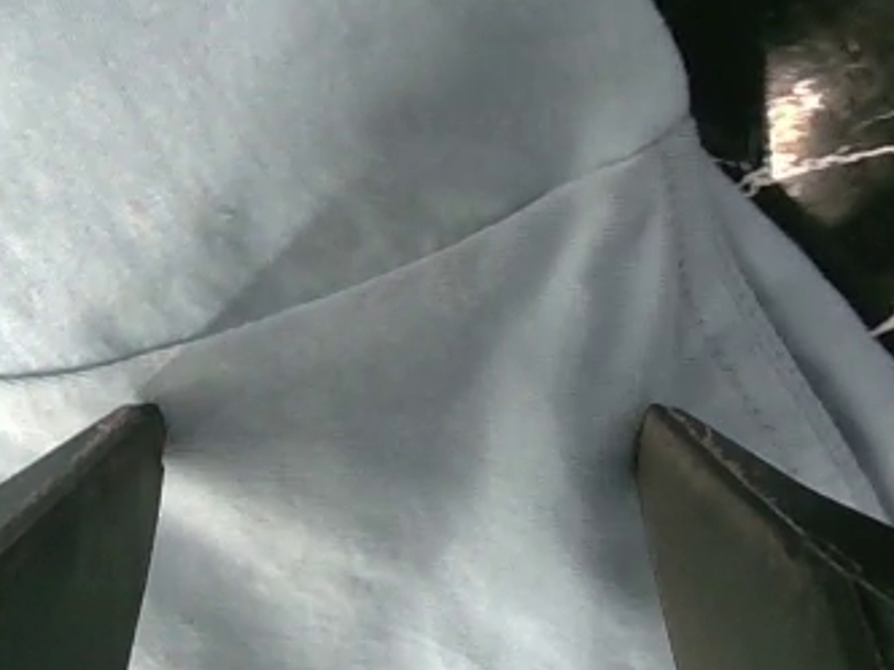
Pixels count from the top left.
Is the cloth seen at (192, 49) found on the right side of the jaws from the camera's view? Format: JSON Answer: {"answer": false}
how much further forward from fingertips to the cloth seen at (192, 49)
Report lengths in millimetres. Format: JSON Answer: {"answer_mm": 25}
